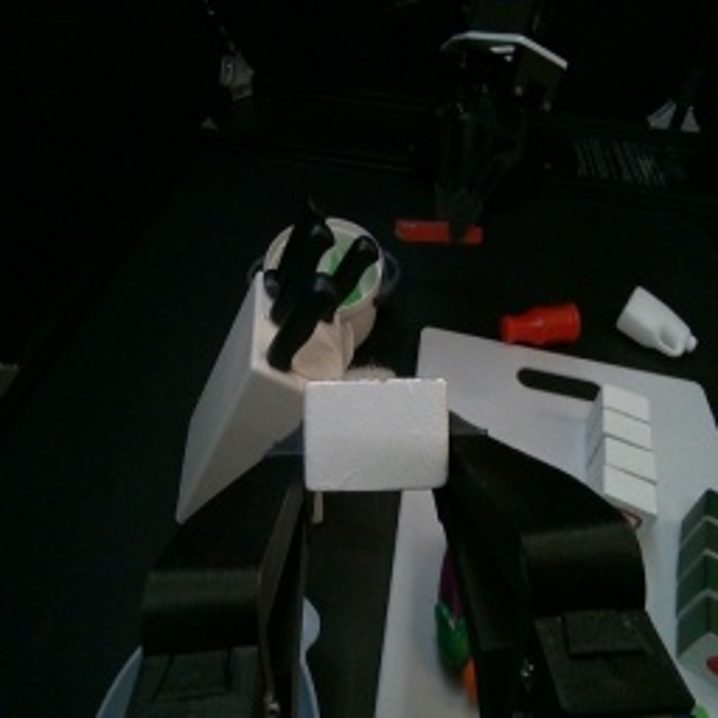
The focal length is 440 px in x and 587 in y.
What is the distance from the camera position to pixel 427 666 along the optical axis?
0.976 ft

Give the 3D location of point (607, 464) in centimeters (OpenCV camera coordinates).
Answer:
(19.1, 5.9, 33.8)

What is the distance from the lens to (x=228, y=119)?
74.9cm

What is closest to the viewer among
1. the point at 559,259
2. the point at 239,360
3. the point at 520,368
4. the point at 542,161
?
the point at 239,360

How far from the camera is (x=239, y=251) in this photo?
560mm

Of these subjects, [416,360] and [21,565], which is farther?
[416,360]

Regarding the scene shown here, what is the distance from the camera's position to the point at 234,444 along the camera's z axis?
0.922ft

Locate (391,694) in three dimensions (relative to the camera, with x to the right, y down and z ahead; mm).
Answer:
(20, 165, 289)

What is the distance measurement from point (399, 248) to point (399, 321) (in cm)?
10.6

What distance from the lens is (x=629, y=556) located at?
0.241 ft

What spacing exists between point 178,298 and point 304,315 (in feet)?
1.085

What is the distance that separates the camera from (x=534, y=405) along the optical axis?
1.398 feet

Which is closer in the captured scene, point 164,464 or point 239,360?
point 239,360

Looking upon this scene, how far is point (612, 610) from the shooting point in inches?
2.87

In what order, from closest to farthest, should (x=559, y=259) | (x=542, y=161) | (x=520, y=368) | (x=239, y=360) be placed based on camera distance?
(x=239, y=360), (x=520, y=368), (x=559, y=259), (x=542, y=161)

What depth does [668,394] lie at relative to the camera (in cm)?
43.7

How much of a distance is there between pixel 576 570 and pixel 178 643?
0.215 feet

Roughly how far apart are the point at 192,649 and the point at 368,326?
0.389 meters

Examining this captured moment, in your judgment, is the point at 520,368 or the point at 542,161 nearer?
the point at 520,368

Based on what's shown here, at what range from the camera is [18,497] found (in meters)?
0.371

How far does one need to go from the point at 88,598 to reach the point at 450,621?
0.265 m

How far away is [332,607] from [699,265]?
0.560 m

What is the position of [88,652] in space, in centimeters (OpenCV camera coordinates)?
(-19.1, 15.3, 30.6)
